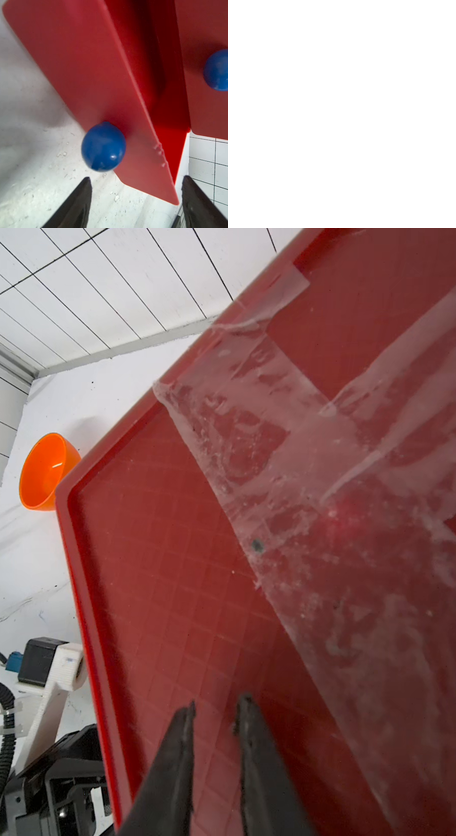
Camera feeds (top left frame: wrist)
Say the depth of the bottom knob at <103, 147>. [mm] 90
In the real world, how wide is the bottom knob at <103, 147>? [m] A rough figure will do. 0.03
